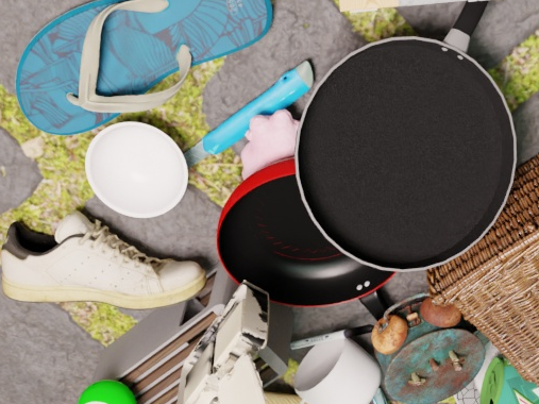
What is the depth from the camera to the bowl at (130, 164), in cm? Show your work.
Opposite edges: (84, 169), (188, 169)
Physical size across the view ≈ 11.2 cm
Size in the image = 188 − 84 = 104 px
Focal length ≈ 980 px
Depth = focal length × physical size / size in the image = 980 × 11.2 / 104 = 105.5 cm
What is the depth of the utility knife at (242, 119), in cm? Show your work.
Opposite edges: (186, 163), (313, 70)
Physical size across the view ≈ 16.9 cm
Size in the image = √((313 − 186)² + (163 − 70)²) = 157 px
Depth = focal length × physical size / size in the image = 980 × 16.9 / 157 = 105.5 cm
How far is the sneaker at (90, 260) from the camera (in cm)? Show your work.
Opposite edges: (0, 256), (206, 271)
Physical size across the view ≈ 23.5 cm
Size in the image = √((206 − 0)² + (271 − 256)²) = 207 px
Depth = focal length × physical size / size in the image = 980 × 23.5 / 207 = 111.3 cm
